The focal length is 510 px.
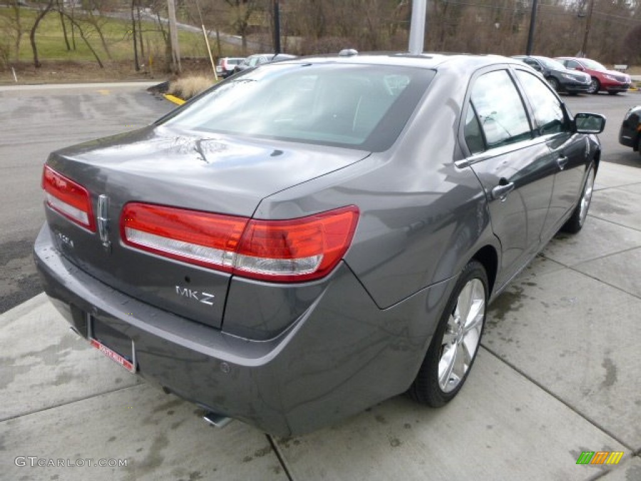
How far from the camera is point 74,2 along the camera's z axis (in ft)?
123

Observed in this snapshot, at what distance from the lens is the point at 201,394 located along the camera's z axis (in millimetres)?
1769

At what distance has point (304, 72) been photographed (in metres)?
2.77

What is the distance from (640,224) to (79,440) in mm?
5215

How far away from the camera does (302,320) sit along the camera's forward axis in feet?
5.24

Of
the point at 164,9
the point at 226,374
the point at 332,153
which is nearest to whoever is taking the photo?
the point at 226,374

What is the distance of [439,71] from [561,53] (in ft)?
155

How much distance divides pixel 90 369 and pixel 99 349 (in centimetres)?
77

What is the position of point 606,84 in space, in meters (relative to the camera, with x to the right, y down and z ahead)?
(12.30, -6.73, 22.06)

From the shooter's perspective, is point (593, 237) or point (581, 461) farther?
point (593, 237)

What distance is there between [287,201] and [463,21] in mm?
45148

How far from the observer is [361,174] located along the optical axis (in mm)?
1836

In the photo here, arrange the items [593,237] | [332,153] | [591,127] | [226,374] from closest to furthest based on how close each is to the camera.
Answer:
[226,374] → [332,153] → [591,127] → [593,237]

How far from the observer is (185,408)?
2.48 m

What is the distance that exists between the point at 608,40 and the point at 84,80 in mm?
41448

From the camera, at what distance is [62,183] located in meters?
2.12

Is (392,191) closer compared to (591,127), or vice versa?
(392,191)

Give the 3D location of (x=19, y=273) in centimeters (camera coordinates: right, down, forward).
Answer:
(-232, 25, 395)

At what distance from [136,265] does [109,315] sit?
238 millimetres

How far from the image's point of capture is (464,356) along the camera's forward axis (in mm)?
2531

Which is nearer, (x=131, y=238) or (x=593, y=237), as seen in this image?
(x=131, y=238)

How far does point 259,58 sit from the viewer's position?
19938mm

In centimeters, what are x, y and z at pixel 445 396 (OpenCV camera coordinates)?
(59, 73, 240)
